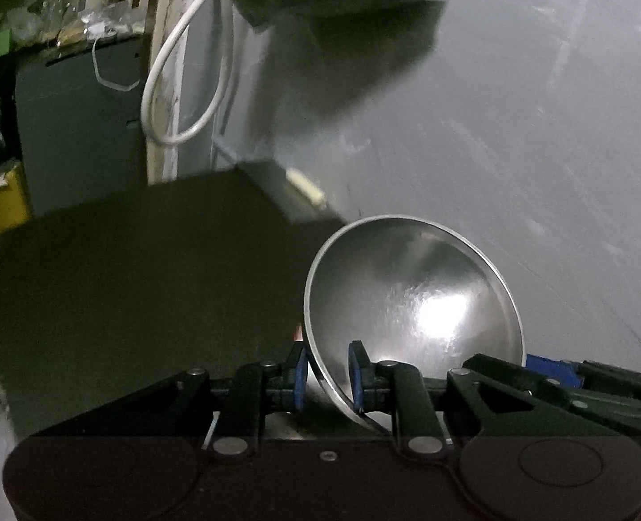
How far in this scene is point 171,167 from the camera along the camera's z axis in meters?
0.71

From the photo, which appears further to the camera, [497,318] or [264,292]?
[264,292]

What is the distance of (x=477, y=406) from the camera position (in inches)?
2.72

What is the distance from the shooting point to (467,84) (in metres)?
0.29

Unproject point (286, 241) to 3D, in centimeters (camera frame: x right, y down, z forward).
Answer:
(-4.3, -2.4, 42.3)

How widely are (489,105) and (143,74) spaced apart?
717 mm

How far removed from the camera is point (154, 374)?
247 millimetres

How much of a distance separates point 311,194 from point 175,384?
1.424 feet

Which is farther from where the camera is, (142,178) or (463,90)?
(142,178)

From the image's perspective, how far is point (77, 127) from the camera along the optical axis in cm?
74.9

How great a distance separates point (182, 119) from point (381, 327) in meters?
0.67

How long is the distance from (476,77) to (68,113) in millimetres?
1025

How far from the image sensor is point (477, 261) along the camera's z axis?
19.2cm

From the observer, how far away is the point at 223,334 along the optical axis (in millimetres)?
297

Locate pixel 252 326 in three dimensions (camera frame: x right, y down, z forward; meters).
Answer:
(-0.065, 0.064, 0.313)

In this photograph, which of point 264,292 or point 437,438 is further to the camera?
point 264,292

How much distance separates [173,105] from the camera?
0.61 metres

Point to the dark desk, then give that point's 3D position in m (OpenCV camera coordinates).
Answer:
(147, 275), at (-0.187, 0.015, 0.325)
